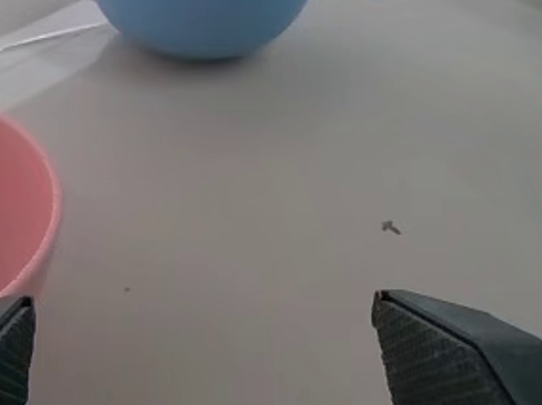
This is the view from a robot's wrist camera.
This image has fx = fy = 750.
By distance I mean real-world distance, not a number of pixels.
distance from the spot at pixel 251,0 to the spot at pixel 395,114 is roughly 9 centimetres
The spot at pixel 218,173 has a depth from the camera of 33 centimetres.
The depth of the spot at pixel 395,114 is 40 centimetres.
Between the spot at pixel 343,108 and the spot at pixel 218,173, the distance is 9 centimetres.
